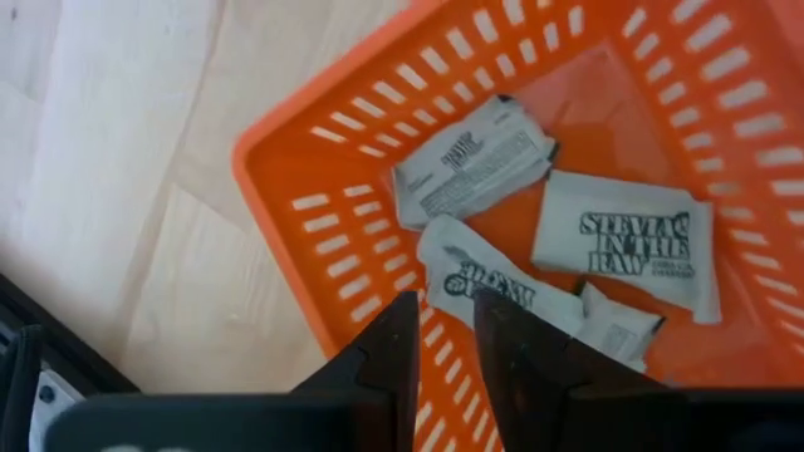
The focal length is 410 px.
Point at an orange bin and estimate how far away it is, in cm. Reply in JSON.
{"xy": [657, 80], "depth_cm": 10.8}
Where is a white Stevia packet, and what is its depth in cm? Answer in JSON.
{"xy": [623, 231], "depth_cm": 12.1}
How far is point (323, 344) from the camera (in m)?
0.11
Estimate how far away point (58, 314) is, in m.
0.23
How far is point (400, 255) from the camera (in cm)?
14.2
